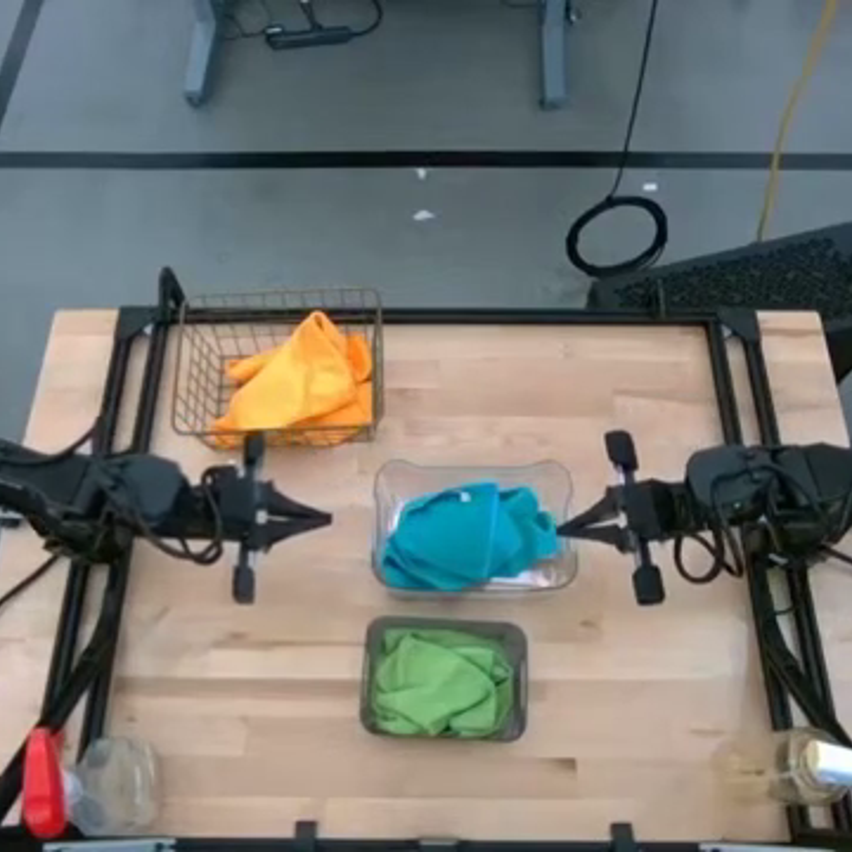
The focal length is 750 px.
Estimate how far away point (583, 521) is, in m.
0.83
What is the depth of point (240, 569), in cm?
76.6
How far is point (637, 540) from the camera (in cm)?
79.7
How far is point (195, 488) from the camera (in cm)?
78.4
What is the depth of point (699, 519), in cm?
77.6
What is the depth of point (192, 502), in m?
0.78
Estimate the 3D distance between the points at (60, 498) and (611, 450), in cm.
57.3
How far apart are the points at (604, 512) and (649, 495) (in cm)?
8.2
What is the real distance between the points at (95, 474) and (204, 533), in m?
0.12
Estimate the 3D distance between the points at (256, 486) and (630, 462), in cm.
40.6
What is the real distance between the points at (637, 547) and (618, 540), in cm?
2.2
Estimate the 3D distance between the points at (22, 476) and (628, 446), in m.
0.63
